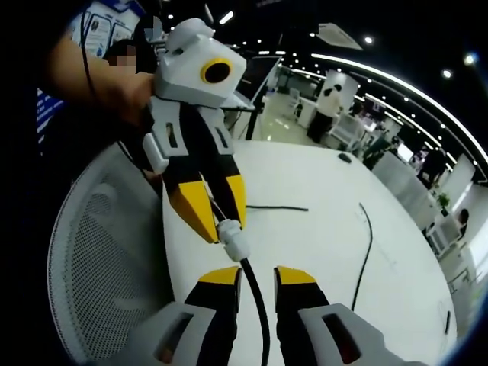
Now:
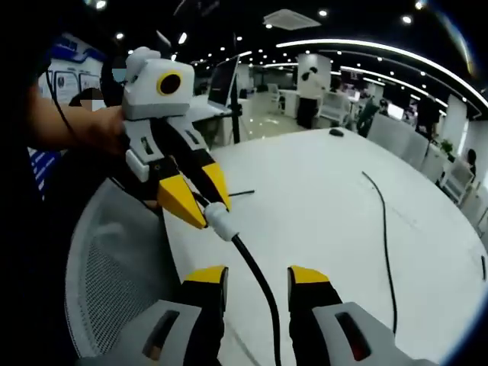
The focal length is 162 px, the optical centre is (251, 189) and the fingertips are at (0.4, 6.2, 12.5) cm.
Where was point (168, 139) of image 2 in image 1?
[195, 133]
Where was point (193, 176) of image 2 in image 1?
[214, 184]
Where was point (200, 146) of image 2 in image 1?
[228, 150]
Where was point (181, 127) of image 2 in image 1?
[212, 122]
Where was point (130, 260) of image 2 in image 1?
[121, 236]
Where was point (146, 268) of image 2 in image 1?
[136, 247]
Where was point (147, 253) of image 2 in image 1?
[139, 230]
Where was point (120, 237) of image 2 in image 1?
[115, 209]
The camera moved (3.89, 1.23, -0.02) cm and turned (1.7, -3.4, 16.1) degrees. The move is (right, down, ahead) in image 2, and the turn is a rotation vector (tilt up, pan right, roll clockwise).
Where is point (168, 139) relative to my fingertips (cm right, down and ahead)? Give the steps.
Same point in image 1: (195, 133)
Lens distortion: too large to triangulate
Estimated depth ≈ 15.2 cm
Right of the camera ≈ -9.0 cm
Down from the camera ≈ -5.4 cm
From the fingertips = (right, down, depth) − fingertips = (-9.0, -5.4, 15.2) − (0.4, 6.2, 12.5) = (-9.4, -11.6, 2.7) cm
Between the fingers? no
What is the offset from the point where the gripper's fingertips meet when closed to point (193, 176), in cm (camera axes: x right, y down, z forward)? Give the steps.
Same point in image 1: (214, 184)
Lens distortion: too large to triangulate
Estimated depth ≈ 15.3 cm
Right of the camera ≈ -5.7 cm
Down from the camera ≈ -1.3 cm
From the fingertips = (right, down, depth) − fingertips = (-5.7, -1.3, 15.3) − (0.4, 6.2, 12.5) = (-6.1, -7.5, 2.8) cm
Between the fingers? no
